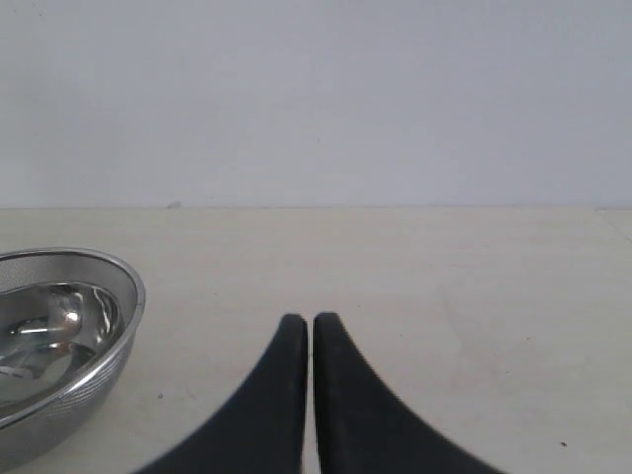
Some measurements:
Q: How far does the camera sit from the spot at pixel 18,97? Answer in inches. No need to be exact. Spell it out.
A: Twenty-five inches
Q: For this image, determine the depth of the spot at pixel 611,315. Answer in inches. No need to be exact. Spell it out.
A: Eighteen inches
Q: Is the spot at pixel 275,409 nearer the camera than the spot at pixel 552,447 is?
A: Yes
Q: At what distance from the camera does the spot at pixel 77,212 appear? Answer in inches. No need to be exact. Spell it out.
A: Twenty-seven inches
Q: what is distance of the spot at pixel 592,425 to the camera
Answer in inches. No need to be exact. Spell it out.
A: Fourteen inches
